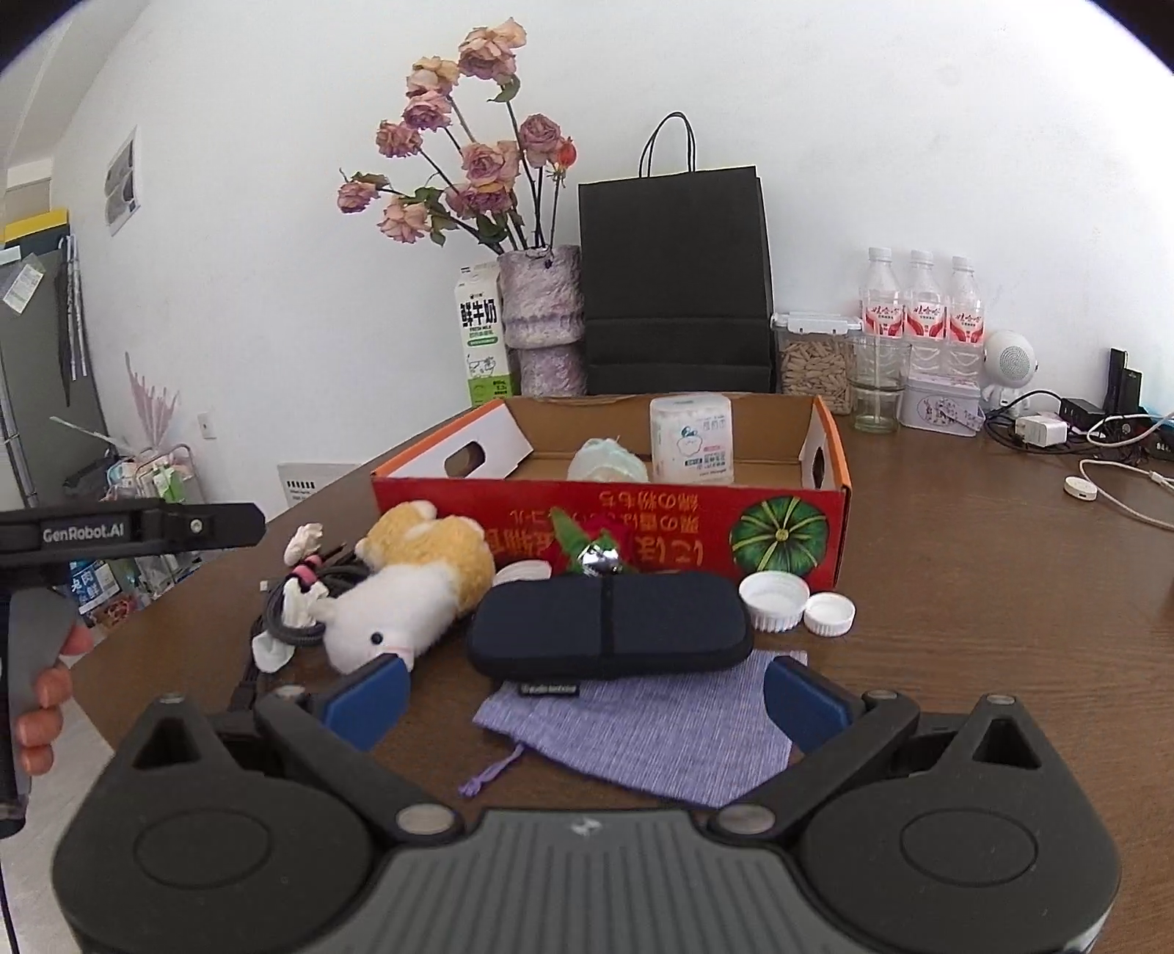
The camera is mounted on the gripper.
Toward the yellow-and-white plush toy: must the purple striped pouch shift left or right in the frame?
left
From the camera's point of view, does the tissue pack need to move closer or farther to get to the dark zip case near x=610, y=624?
closer
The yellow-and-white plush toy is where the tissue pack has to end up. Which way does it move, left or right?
left
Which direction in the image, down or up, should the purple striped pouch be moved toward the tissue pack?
up
